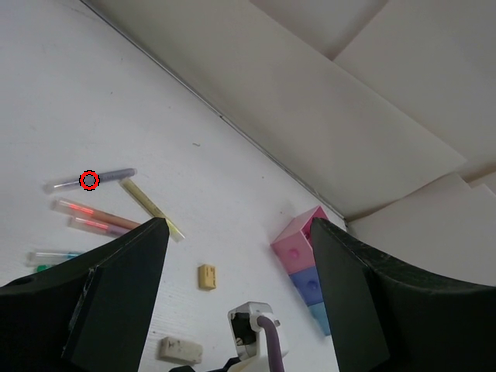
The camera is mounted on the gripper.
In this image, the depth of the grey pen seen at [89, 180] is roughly 0.369 m.
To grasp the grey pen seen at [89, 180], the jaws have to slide left.
